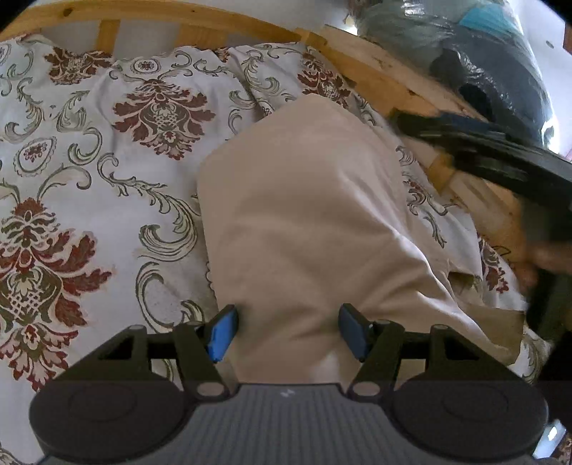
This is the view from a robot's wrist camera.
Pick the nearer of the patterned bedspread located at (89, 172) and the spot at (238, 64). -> the patterned bedspread located at (89, 172)
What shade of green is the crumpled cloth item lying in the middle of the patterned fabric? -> It isn't green; it's tan.
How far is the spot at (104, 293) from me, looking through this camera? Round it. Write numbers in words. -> sixteen centimetres
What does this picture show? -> A black gripper with blue-tipped fingers is in front of a crumpled tan cloth item lying on a pale fabric with a dark red and grey scroll pattern, with a wooden frame behind.
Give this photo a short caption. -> Gripper over rumpled cloth on patterned fabric
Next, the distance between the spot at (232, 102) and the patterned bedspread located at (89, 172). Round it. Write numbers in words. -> twenty-five centimetres
